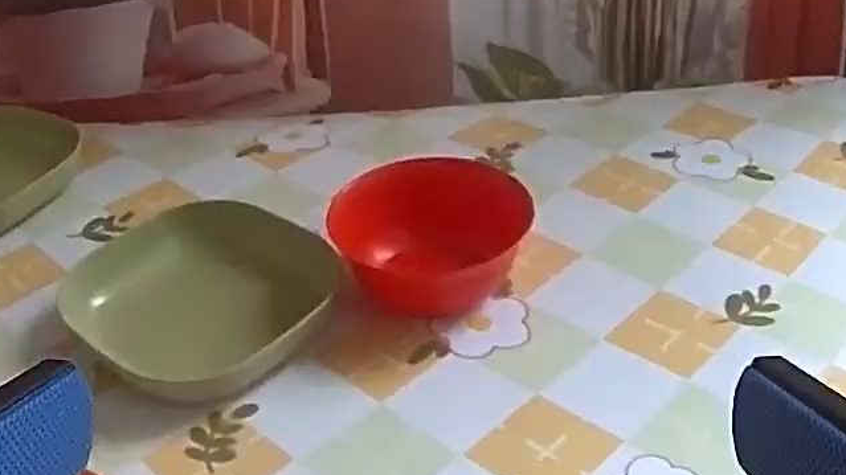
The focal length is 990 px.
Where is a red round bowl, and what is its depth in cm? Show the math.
Position in the image: (429, 233)
Endpoints: (326, 238), (526, 238)
Apparent size = 526 - 326 = 200 px
Actual size ~ 12.6 cm
Distance = focal length * actual size / apparent size = 990 * 12.6 / 200 = 62.4 cm
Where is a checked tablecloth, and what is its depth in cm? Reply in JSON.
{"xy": [592, 402], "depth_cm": 53.7}
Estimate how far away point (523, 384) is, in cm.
55.1
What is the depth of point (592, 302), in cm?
61.0
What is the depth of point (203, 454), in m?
0.513
